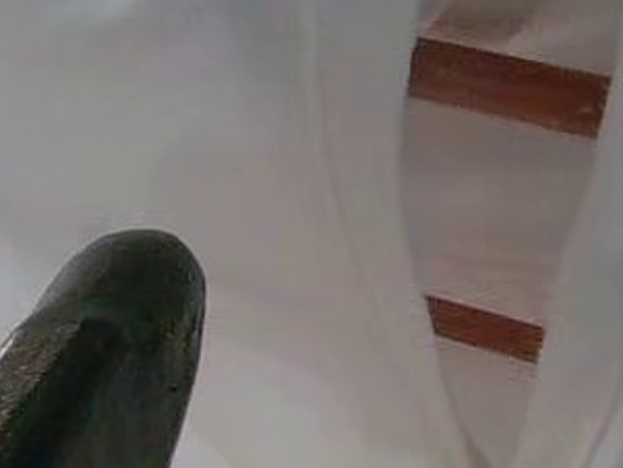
Less than 76mm between the lens and the surface at (369, 148)? Return JSON.
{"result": false}

Looking at this photo, what's the depth of the surface at (603, 197) (mm)? Return JSON.
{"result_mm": 90}

Tell me the depth offset from the surface at (56, 288) to the surface at (363, 166). Answer in mm. Return JSON.
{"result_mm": 26}

